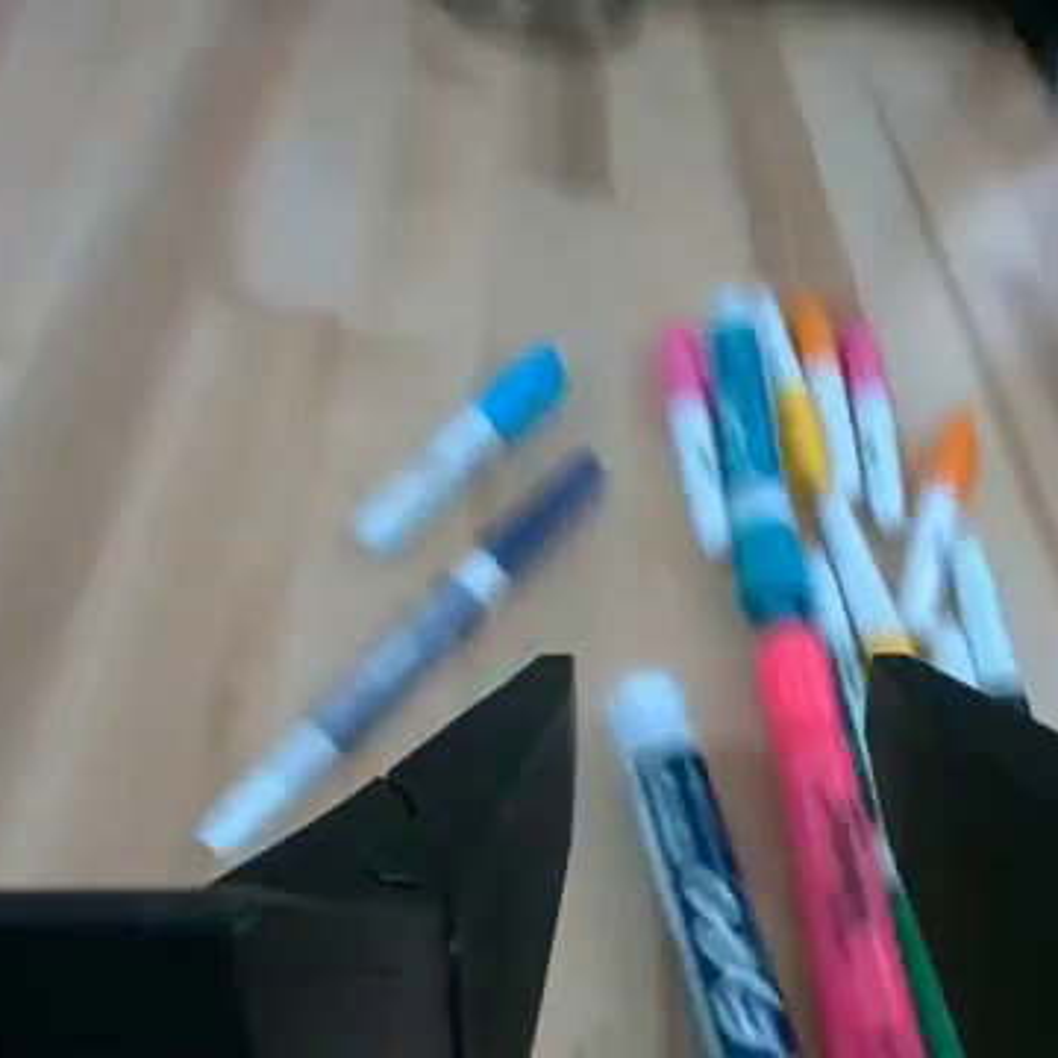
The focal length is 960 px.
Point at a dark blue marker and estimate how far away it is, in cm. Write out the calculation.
Pixel: (692, 865)
Opposite edges: (657, 883), (733, 860)
Apparent size = sqrt((733 - 657)^2 + (883 - 860)^2) = 79 px
True size: about 1.6 cm
Depth = focal length * true size / apparent size = 960 * 1.6 / 79 = 19.4 cm
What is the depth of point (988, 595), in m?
0.259
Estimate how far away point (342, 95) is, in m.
0.380
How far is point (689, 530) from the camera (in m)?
0.267
